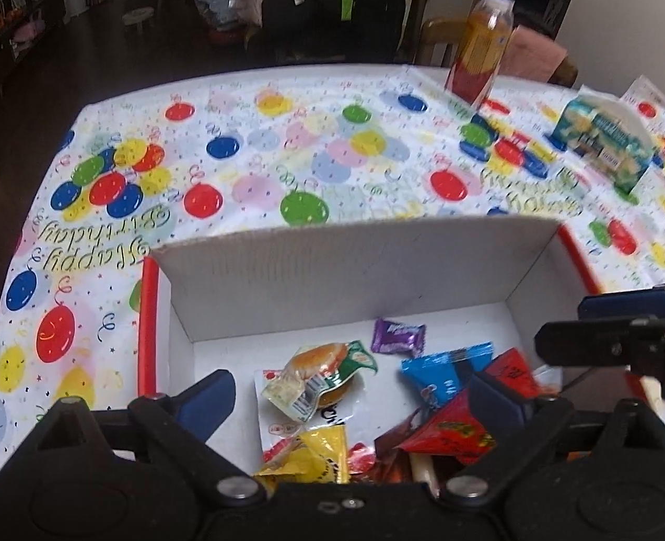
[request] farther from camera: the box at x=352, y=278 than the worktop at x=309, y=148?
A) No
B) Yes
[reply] A
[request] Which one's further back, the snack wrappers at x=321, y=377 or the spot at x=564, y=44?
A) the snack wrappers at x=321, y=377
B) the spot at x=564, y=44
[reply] B
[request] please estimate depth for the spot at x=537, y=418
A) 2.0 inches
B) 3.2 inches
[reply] B
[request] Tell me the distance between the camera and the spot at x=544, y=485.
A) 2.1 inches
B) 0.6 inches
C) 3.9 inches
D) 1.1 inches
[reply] A
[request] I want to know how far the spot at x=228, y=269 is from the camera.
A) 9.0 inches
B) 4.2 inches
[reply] A
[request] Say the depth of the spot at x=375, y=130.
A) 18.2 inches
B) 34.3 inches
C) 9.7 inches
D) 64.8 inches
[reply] A
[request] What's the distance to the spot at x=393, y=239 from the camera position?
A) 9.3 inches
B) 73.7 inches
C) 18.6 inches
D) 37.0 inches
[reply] A
